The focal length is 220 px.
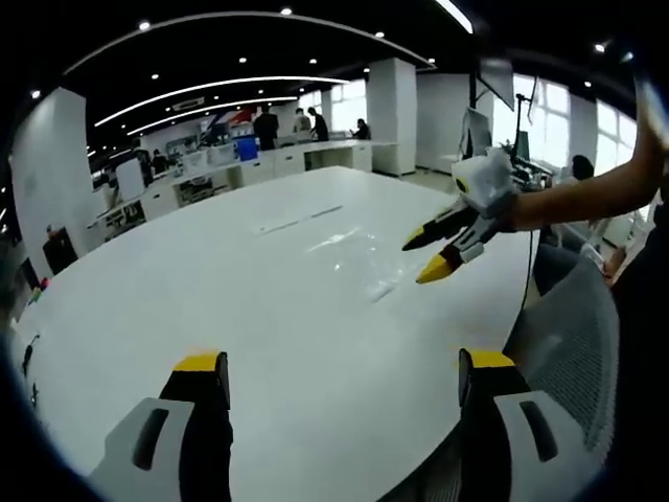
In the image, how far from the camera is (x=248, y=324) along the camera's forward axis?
12.07 inches

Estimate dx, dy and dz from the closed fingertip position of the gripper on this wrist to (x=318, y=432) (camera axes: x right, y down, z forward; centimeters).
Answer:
(-2.1, 13.9, 5.0)

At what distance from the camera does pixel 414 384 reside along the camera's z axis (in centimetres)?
21.9

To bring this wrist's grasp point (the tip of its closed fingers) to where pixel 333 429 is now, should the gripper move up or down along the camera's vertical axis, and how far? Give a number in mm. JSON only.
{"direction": "down", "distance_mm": 136}

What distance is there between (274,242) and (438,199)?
2.018 feet

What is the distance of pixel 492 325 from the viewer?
0.275m

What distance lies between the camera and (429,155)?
450.6 centimetres

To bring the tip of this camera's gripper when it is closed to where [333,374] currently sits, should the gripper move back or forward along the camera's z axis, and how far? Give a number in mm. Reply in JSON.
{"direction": "forward", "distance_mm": 115}

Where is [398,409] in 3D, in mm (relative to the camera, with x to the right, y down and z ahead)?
(64, 174, 194)

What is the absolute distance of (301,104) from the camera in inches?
229.96

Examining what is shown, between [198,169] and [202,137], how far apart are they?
169.57 inches

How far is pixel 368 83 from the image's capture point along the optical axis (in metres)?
3.837

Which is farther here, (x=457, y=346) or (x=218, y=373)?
(x=457, y=346)

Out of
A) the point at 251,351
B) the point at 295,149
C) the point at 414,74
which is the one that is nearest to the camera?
the point at 251,351

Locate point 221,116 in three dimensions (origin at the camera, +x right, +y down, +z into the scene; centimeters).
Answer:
(-364.3, -411.2, 510.2)

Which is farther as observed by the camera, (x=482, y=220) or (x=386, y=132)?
(x=386, y=132)

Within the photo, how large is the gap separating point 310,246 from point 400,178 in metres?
4.160

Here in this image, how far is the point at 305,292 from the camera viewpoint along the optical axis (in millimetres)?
371

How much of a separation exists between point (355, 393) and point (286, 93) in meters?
7.692

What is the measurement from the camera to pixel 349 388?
22.2 centimetres

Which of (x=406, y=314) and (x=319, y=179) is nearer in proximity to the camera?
(x=406, y=314)

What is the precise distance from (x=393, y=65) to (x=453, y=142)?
6.819ft

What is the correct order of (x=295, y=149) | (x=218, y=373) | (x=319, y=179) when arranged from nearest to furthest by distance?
(x=218, y=373)
(x=319, y=179)
(x=295, y=149)

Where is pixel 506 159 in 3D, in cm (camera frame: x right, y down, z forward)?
(20.3, -11.3, 19.7)

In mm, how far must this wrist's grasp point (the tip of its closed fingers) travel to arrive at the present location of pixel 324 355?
164

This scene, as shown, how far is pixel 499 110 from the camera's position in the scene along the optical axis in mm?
2785

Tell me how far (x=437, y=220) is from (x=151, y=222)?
44.84 inches
